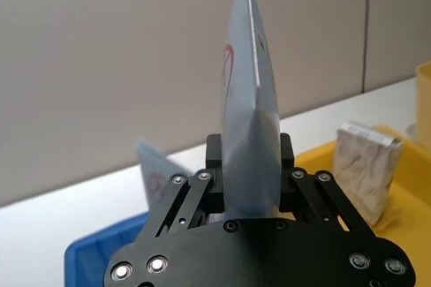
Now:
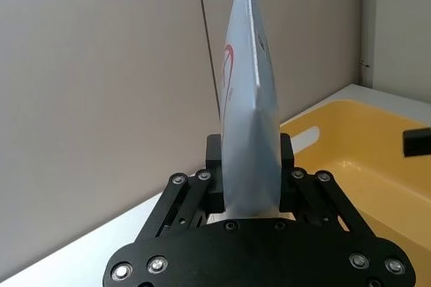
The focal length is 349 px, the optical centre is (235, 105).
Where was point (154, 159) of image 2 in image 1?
[299, 81]
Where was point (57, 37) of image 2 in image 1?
out of view
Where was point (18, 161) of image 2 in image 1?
[199, 55]
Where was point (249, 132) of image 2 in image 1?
moved
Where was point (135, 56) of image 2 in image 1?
out of view
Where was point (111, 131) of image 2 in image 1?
[270, 45]
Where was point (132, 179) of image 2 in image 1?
[278, 96]
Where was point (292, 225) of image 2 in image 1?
on the gripper
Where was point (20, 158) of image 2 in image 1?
[201, 53]
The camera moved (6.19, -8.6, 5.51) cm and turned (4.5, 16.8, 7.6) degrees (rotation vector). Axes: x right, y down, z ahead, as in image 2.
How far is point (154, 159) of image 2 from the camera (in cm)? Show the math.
Match in image 1: (299, 81)
Lens distortion: small
Corrected for the turn = (299, 81) rotated by (-4.5, -16.8, -7.6) degrees = (194, 107)
Shift in y = 107 - 159 = -52 px
Pixels from centre = 107 - 105 = 2 px
Depth = (focal length * move down - pixels from centre * move ahead) / shift = (349 * (-8.6) - 2 * 5.51) / (-52) = (-3001.4 - 11.02) / (-52) = -3012.42 / (-52) = 57.9 cm
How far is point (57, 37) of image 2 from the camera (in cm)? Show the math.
Match in image 1: out of view, so can't triangulate
Estimated depth: about 42.1 cm
